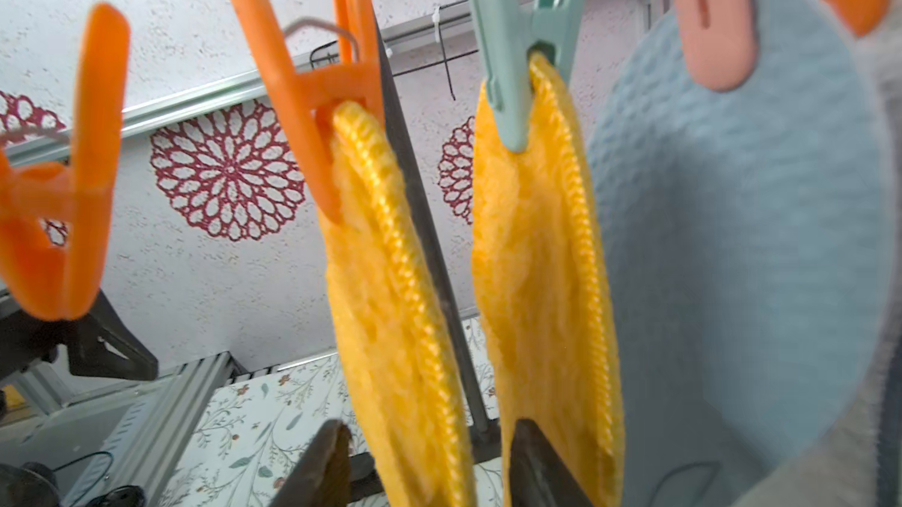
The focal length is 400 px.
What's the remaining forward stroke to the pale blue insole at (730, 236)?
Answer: Around 3.0 centimetres to go.
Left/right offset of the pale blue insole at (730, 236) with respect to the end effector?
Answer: Just about 7.8 centimetres to the right.
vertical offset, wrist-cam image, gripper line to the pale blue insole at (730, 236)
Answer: Offset is 3.6 centimetres up.
